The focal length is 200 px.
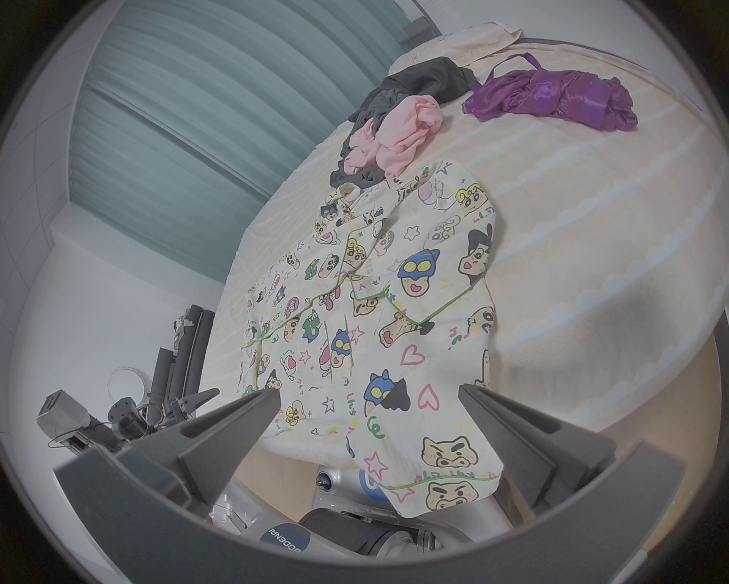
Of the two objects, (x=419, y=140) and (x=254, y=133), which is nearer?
(x=419, y=140)

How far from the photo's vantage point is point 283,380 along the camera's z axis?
1.008 ft

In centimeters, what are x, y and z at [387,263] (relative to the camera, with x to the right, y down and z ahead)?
(3.2, -3.8, 26.2)

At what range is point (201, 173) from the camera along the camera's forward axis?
1209 millimetres

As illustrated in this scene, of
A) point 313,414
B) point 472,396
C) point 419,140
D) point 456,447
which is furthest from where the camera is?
point 419,140

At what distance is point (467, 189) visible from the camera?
0.617ft

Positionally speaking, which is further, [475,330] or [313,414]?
[313,414]

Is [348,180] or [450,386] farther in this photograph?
[348,180]

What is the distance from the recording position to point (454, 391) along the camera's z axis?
0.462ft

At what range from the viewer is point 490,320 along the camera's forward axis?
14.6 centimetres

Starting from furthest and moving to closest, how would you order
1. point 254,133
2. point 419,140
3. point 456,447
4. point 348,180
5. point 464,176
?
point 254,133 > point 348,180 > point 419,140 > point 464,176 > point 456,447

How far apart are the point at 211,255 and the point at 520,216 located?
2.65 metres

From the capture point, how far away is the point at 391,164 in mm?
322

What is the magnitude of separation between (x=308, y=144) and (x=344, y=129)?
2.138ft

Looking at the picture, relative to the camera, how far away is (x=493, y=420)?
0.197 ft

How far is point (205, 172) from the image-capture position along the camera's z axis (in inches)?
48.02

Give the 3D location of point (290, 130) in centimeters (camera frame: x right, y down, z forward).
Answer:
(-53.8, -117.8, 114.2)

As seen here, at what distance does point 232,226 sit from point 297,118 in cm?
120.2

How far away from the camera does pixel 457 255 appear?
0.567ft

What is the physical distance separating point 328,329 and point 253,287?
1.525ft

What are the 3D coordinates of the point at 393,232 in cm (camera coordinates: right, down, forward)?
(4.2, -8.4, 26.8)

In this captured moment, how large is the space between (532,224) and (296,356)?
36.4 cm

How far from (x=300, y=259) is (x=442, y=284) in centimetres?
32.7
